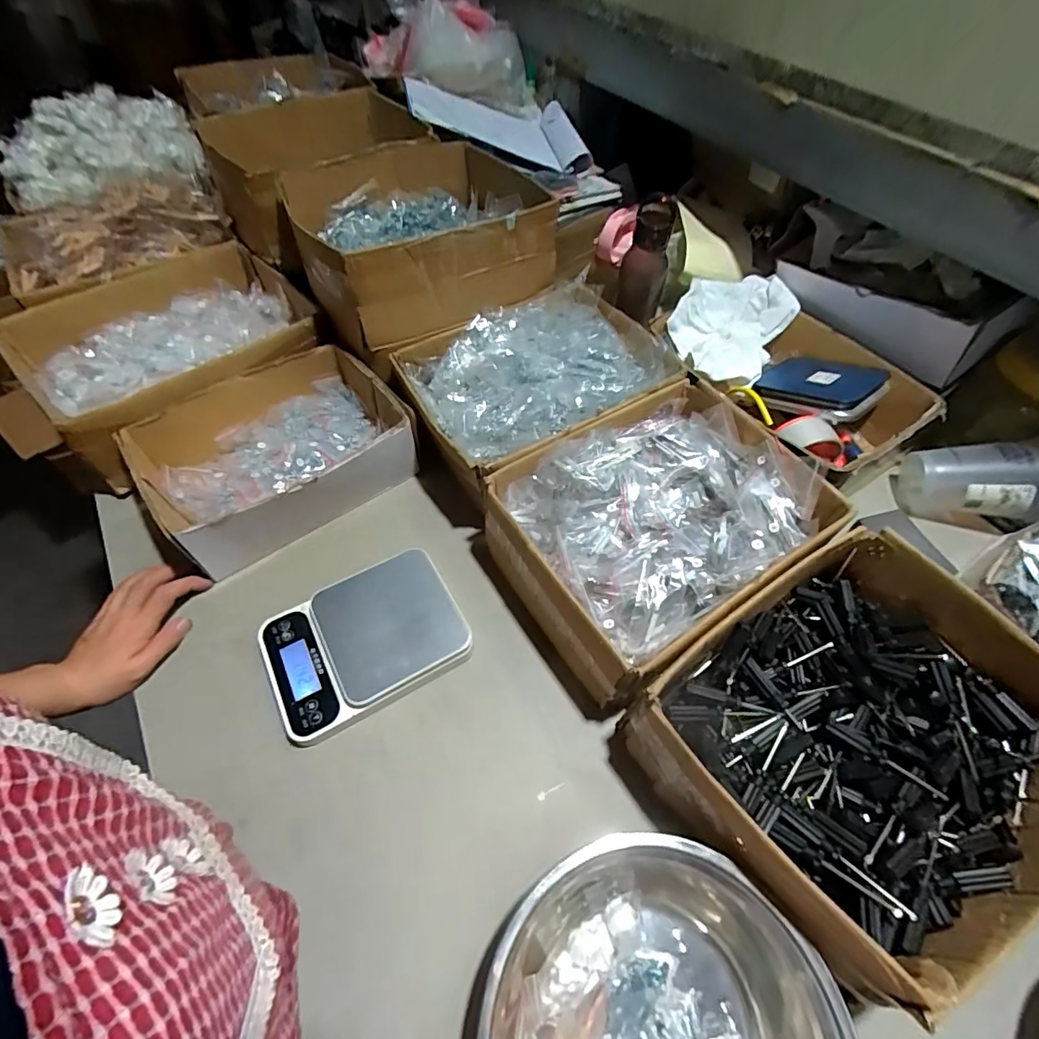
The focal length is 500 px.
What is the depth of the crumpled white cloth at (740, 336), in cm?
73.2
